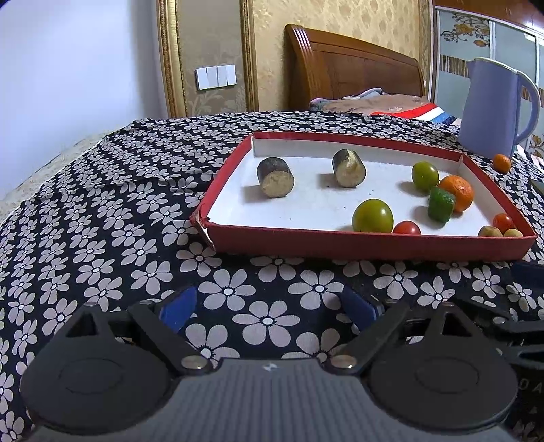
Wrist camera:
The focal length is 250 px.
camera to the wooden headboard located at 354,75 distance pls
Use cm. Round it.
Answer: 129cm or so.
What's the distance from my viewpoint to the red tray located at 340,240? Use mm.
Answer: The depth is 169mm.
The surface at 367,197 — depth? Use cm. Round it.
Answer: It's about 26cm away.
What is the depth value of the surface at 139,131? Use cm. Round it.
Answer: Approximately 54cm.
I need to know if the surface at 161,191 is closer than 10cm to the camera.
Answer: no
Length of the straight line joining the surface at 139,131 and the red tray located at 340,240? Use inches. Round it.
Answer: The distance is about 23in.
